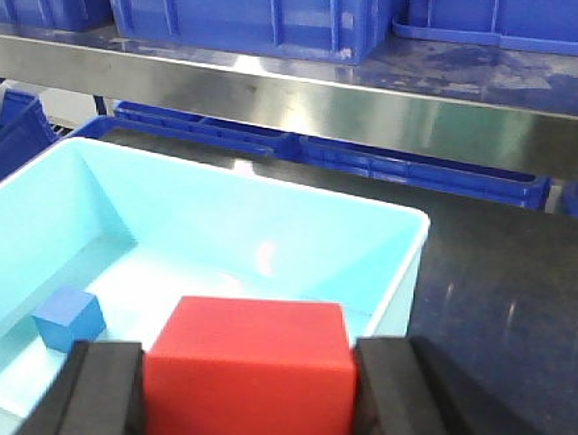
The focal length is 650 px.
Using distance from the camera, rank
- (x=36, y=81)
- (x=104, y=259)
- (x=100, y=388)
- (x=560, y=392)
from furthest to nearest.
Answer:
1. (x=36, y=81)
2. (x=104, y=259)
3. (x=560, y=392)
4. (x=100, y=388)

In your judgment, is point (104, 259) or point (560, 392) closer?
point (560, 392)

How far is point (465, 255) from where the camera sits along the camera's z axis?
21.75 inches

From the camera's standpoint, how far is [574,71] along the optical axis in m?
0.606

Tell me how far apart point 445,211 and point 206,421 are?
1.722ft

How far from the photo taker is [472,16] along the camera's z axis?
682 mm

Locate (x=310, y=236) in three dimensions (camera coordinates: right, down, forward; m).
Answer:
(0.015, 0.014, 0.479)

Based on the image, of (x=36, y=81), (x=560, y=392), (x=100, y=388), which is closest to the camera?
(x=100, y=388)

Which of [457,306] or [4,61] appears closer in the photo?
[457,306]

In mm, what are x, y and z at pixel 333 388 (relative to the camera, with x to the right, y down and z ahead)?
(7, 27, 104)

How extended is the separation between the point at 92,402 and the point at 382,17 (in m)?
0.648

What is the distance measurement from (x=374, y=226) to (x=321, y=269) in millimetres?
66

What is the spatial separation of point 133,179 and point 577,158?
354 mm

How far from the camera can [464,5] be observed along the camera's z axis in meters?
0.680

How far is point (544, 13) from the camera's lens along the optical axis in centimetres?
65.1

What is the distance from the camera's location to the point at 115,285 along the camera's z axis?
0.528m

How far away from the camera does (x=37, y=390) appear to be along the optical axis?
448mm

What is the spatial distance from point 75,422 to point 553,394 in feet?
1.349

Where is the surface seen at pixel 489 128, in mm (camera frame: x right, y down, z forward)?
(164, -73, 550)

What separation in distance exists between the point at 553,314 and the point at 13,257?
1.335 ft

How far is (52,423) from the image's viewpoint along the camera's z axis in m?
0.086

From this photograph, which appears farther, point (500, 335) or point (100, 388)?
point (500, 335)

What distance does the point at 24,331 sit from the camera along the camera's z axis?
1.597 ft
